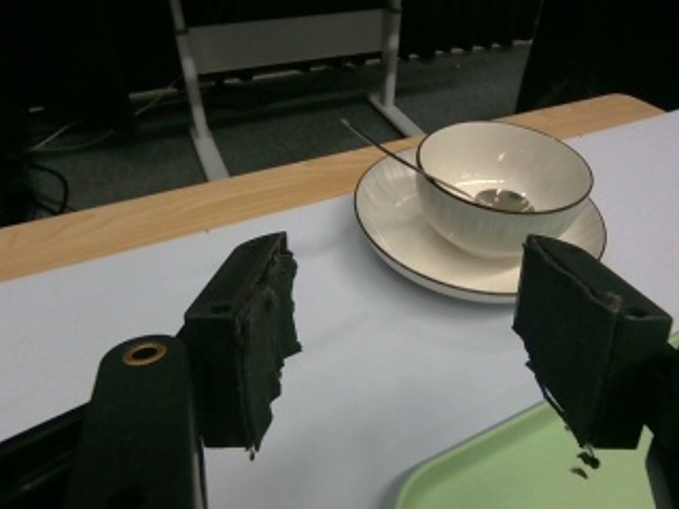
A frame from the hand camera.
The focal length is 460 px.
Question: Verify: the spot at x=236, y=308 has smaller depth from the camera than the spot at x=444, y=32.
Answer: Yes.

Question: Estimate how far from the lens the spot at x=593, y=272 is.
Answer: About 8.3 centimeters.

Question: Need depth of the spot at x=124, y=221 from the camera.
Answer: About 39.9 centimeters.

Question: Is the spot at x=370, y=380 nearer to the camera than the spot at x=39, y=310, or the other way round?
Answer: The spot at x=370, y=380.

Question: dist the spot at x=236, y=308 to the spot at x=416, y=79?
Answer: About 229.7 centimeters.

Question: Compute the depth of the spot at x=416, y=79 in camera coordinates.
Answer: About 217.6 centimeters.

